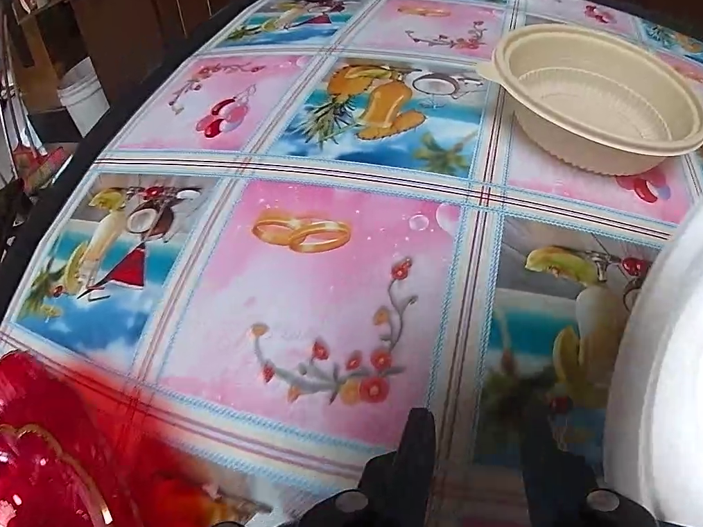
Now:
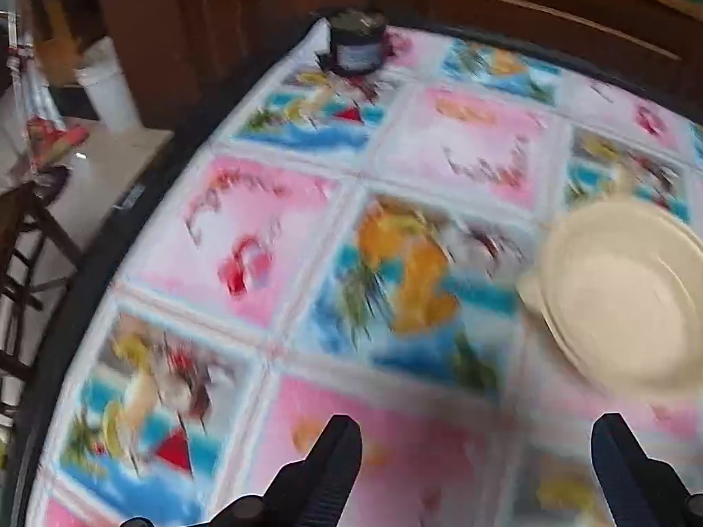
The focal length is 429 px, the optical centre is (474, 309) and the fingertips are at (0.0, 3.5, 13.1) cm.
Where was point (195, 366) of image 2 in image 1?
[165, 193]
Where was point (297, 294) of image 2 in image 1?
[269, 126]
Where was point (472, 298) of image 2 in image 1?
[437, 112]
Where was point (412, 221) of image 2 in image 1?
[378, 71]
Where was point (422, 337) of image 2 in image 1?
[388, 140]
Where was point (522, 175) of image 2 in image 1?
[479, 41]
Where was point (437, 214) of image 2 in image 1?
[402, 65]
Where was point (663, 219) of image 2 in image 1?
[615, 45]
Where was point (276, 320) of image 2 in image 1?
[247, 145]
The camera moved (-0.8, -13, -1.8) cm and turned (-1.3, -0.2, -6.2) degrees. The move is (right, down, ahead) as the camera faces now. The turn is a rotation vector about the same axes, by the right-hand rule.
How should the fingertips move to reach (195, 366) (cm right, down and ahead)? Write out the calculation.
In image 1: (165, 193)
Lens distortion: too large to triangulate
Depth ≈ 22.1 cm
Right of the camera ≈ -17.1 cm
Down from the camera ≈ 3.5 cm
From the fingertips = (right, down, depth) - fingertips = (-17.1, 3.5, 22.1) - (0.0, 3.5, 13.1) = (-17.1, 0.0, 9.0) cm
Would the fingertips close on that exact spot? no
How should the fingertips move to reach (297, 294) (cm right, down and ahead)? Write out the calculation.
In image 1: (269, 126)
Lens distortion: too large to triangulate
Depth ≈ 25.5 cm
Right of the camera ≈ -11.2 cm
Down from the camera ≈ -0.9 cm
From the fingertips = (right, down, depth) - fingertips = (-11.2, -0.9, 25.5) - (0.0, 3.5, 13.1) = (-11.2, -4.4, 12.4) cm
Would the fingertips close on that exact spot? no
